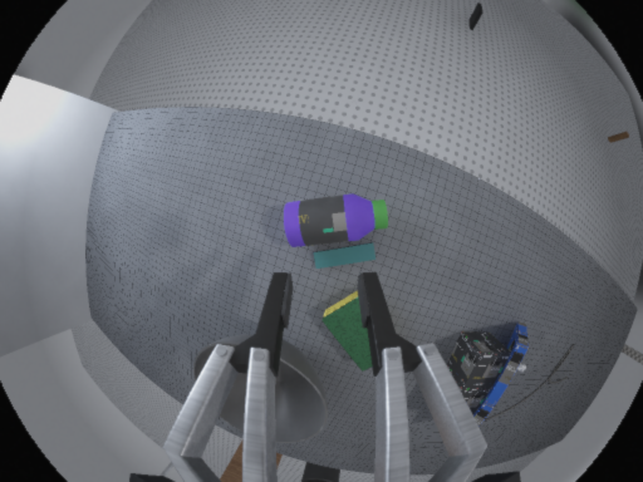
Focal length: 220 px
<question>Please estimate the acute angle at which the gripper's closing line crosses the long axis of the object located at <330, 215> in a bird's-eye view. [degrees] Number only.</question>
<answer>7</answer>
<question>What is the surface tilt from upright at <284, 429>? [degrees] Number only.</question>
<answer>16</answer>
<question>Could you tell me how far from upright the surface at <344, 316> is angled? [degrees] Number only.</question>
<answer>89</answer>
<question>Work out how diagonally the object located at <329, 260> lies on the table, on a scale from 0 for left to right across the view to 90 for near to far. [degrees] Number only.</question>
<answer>10</answer>
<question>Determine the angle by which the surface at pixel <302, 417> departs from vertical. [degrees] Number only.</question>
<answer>23</answer>
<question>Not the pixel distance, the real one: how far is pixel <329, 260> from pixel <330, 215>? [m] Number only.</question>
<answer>0.065</answer>
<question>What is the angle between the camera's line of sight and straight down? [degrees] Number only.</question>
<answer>9</answer>
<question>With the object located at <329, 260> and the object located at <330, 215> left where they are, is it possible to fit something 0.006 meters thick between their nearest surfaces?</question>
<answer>yes</answer>
